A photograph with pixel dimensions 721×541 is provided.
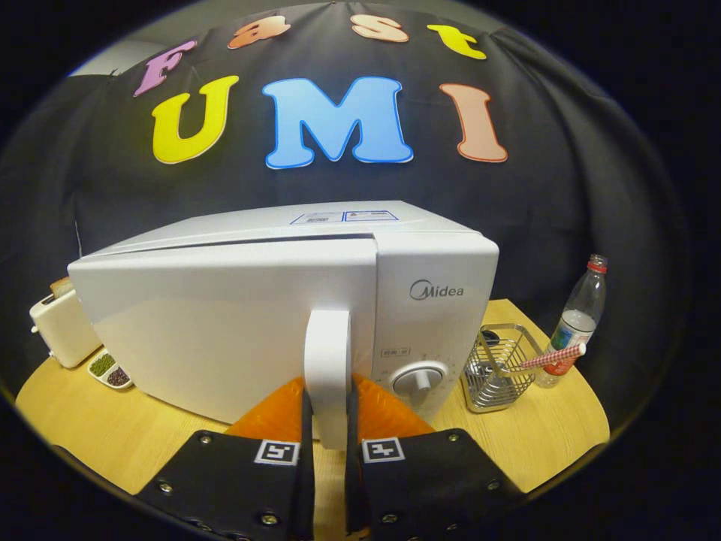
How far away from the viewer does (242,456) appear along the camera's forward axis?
0.053 metres

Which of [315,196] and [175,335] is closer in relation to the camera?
[175,335]

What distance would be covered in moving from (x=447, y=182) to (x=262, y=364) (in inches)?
22.38

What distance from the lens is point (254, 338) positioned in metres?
0.125

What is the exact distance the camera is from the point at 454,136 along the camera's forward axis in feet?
1.596

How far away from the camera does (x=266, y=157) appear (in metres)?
0.488

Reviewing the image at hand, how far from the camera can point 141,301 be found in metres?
0.119

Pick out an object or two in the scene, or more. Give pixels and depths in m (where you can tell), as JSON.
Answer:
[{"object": "plastic bottle", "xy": [580, 316]}, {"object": "white microwave", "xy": [435, 301], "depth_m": 0.121}, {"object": "white vertical door handle", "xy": [327, 360], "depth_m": 0.107}, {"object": "white toaster", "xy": [62, 324]}, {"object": "round control knob", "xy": [419, 379], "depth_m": 0.137}, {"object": "wooden table", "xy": [90, 429]}]

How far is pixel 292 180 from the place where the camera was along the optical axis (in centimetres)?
51.5

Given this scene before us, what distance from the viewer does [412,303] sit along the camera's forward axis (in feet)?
0.396

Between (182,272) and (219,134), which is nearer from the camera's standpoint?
(182,272)

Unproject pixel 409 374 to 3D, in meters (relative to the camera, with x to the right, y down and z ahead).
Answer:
(0.032, 0.073, 0.138)

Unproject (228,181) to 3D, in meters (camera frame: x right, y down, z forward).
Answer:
(-0.311, -0.254, 0.499)

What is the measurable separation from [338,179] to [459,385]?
0.506m

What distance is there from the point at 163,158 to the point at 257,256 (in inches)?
27.13

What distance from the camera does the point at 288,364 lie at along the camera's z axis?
0.132 m

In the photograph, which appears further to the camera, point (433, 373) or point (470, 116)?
point (470, 116)

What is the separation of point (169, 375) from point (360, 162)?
0.555 meters
